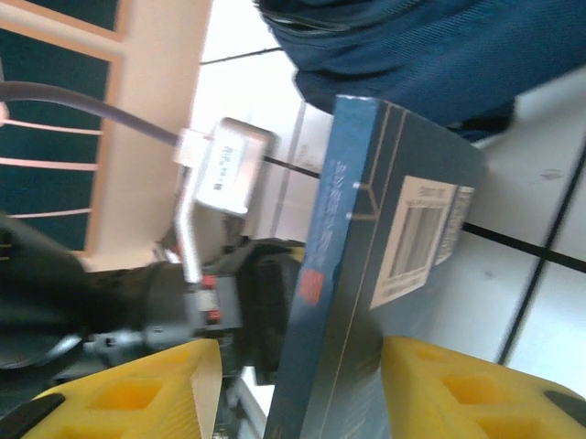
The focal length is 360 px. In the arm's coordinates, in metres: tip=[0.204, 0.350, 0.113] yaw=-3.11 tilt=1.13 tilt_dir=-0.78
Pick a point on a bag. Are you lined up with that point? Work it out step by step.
Bag: pixel (452, 61)
Spot straight below the gripper: (505, 337)
Gap right in the image ≈ 0.020 m (measured in the arm's xy plane; from this camera angle, the point appears left of the landing spot)
Gap up in the image ≈ 0.099 m
Image right, in the arm's axes = (cos(yaw), sin(yaw)) = (cos(-3.11), sin(-3.11)) = (-1.000, -0.032)
Image up, in the arm's axes = (-sin(yaw), cos(yaw)) = (0.032, -1.000)
Move = gap right × image right + gap up × image up = 0.020 × (-1.000, -0.032) + 0.099 × (0.032, -1.000) = (-0.017, -0.100) m
New position = tip + move = (0.204, 0.350) + (-0.017, -0.100) = (0.187, 0.250) m
Distance to move = √((-0.017)² + (-0.100)²) = 0.101 m
Lined up (within 0.02 m)? 0.101 ≥ 0.02, so no
